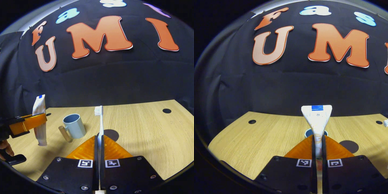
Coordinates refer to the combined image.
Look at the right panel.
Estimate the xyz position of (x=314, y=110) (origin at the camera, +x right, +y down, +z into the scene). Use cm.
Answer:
(4.1, 2.8, 15.0)

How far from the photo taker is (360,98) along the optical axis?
44.1 cm

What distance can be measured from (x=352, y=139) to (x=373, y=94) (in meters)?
0.399

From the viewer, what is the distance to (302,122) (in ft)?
1.742

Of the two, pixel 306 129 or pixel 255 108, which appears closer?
pixel 306 129

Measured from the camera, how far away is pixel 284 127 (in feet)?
1.606

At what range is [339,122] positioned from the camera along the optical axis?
1.533 feet

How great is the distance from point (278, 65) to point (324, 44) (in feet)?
1.008

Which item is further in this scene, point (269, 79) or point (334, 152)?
point (269, 79)

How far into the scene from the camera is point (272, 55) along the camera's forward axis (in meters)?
0.495

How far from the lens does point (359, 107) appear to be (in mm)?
465

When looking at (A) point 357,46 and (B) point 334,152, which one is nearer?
(B) point 334,152

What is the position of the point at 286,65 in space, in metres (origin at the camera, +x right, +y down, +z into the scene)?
(-0.039, -0.214, 0.496)

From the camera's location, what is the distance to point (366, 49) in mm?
301

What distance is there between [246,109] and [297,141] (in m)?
0.586

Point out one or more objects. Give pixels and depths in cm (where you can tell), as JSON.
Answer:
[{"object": "light blue cup", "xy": [308, 132]}, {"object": "white toothpaste tube", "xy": [317, 117], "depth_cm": 13.9}, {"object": "dark round coaster", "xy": [350, 146], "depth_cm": 25.6}]

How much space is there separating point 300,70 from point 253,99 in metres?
0.457

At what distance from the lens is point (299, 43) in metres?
0.423
